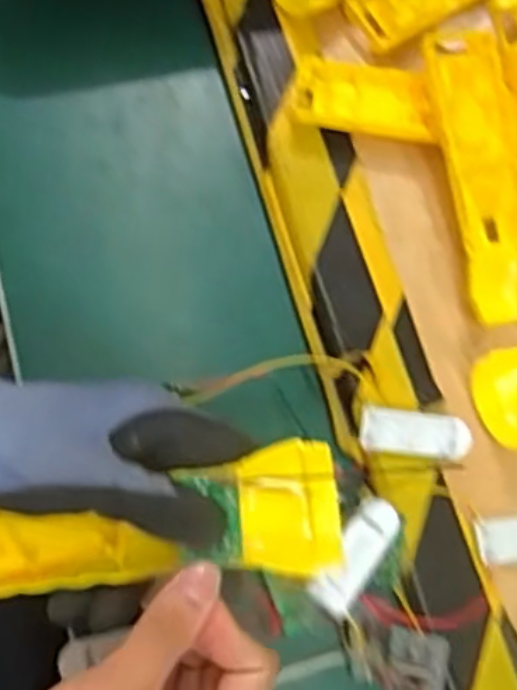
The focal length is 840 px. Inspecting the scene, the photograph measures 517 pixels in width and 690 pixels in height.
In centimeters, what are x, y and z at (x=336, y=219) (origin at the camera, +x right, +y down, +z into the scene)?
(4.5, -7.2, 47.3)

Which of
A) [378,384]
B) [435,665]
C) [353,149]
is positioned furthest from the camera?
[353,149]

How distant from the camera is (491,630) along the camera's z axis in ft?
1.360

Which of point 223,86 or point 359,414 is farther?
point 223,86

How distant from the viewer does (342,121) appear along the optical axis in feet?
1.577

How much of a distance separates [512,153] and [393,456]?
18.2 centimetres

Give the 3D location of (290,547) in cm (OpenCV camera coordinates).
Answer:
(1.3, 8.2, 34.7)

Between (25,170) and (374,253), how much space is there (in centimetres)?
20.5

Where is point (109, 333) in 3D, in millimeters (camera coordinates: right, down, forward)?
(-79, -7, 454)

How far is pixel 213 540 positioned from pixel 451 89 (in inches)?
11.24

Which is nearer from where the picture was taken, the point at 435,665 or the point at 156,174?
the point at 435,665

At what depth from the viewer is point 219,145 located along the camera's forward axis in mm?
499

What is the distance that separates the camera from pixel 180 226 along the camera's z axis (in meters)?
0.486

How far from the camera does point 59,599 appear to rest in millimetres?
344

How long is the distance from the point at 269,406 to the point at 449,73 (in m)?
0.212

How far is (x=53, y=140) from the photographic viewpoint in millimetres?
492

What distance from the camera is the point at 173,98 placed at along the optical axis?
505 mm

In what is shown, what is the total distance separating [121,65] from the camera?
1.685 ft

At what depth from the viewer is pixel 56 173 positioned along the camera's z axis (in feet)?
1.592

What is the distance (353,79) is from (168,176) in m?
0.122

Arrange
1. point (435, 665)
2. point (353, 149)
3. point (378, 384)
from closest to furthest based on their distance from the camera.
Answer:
point (435, 665) → point (378, 384) → point (353, 149)

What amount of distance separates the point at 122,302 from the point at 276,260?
9.0 cm
